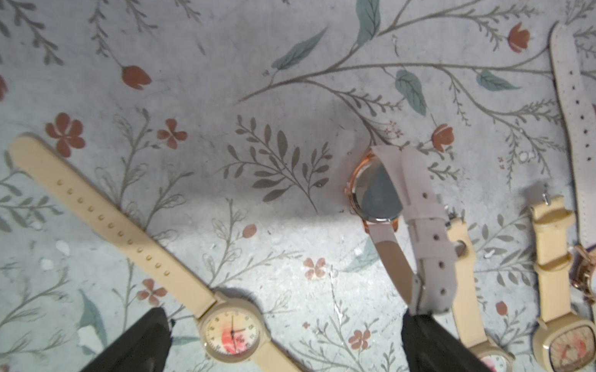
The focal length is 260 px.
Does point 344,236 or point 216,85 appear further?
point 344,236

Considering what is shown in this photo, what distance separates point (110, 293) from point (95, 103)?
0.089 meters

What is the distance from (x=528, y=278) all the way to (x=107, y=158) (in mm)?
233

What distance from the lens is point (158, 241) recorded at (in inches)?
5.05

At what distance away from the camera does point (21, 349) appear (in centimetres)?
13.4

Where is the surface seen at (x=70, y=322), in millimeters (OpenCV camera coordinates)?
(-118, 66, 134)

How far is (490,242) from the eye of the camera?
147 mm

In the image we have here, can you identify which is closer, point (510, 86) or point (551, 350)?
point (510, 86)

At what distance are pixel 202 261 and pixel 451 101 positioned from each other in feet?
0.480

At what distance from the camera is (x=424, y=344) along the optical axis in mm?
81

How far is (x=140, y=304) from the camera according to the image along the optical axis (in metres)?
0.135

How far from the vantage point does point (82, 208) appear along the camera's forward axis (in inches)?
4.72

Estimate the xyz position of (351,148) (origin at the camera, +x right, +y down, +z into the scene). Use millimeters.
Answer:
(26, -18, 128)

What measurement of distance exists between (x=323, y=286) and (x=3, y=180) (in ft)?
0.529

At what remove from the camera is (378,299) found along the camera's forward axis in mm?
148

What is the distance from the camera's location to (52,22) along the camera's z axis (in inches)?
4.07

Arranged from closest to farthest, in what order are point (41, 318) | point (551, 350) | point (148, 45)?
point (148, 45)
point (41, 318)
point (551, 350)

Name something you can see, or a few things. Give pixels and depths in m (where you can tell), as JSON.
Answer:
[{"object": "square beige watch", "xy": [565, 344], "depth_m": 0.157}, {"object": "beige round watch", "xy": [232, 334], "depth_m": 0.137}, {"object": "face-down pink-strap watch", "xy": [375, 193]}]
